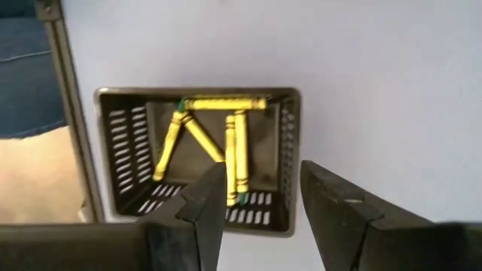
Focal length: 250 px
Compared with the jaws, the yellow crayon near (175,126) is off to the left.
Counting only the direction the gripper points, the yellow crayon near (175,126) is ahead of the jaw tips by 11.5 centimetres.
